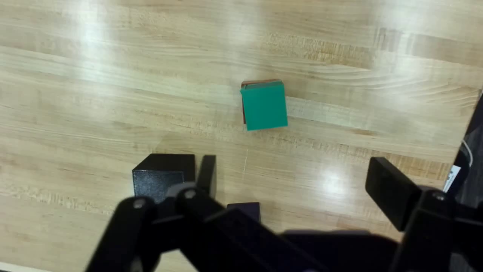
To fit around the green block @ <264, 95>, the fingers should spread 5 centimetres.
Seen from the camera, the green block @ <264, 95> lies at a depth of 31 centimetres.
